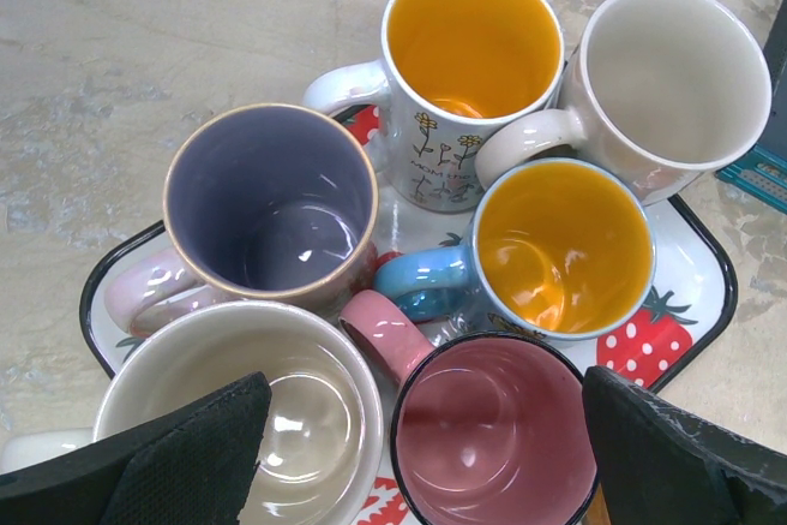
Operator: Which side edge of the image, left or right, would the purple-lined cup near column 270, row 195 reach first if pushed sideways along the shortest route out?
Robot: left
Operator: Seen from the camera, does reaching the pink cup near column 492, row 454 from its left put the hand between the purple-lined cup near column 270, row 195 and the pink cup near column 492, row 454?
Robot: yes
